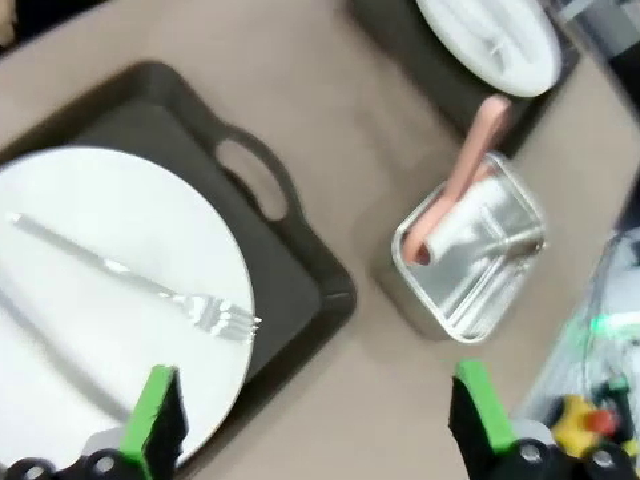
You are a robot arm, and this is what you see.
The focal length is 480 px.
Give an estimate of the distance between the point at <422, 53> and the small steel pan seen at <471, 247>. approx 242 mm
Need depth of the small steel pan seen at <471, 247> from the camera. Roughly 506 mm.
How far off is the point at <507, 394> from whoever took this picture? Maybe 480 mm.
Depth reading at the point at <164, 283>? Close to 354 mm.
Estimate the distance from the camera to the point at <370, 408>. Roughly 411 mm.
The point at <329, 166> vs the point at <3, 330>, which is nearer the lens? I'd say the point at <3, 330>.
distance from the point at <3, 330> to the point at <370, 408>? I get 310 mm.
camera to the point at <422, 53> distance pls About 551 mm.
